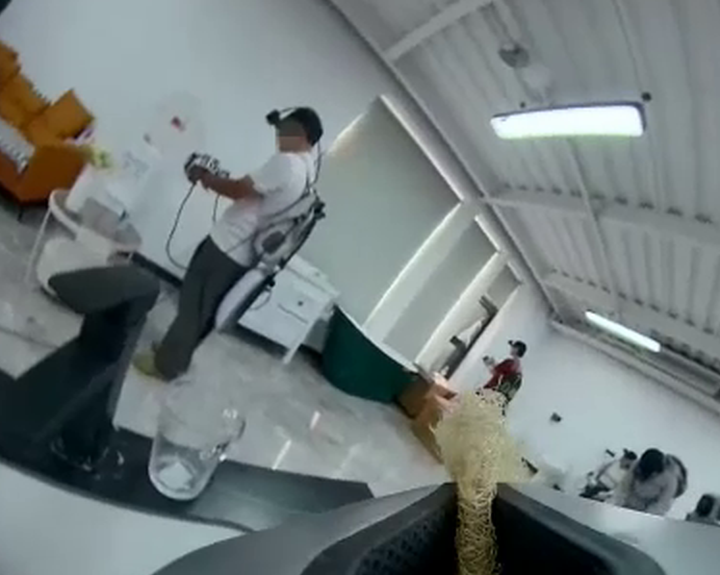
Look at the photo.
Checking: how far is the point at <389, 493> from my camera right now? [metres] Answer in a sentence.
The point at <389, 493> sits 1.602 metres from the camera.
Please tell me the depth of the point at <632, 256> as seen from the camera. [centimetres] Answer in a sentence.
From the viewpoint of this photo, the point at <632, 256> is 215.5 centimetres away.
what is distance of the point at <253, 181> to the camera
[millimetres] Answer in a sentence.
The point at <253, 181> sits 1369 millimetres from the camera.
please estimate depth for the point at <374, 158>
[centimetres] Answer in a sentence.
Measured from the camera, the point at <374, 158> is 304.3 centimetres away.
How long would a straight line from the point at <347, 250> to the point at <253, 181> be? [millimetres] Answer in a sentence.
From the point at <347, 250> to the point at <253, 181> it is 1919 millimetres.
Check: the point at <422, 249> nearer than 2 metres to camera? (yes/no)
no
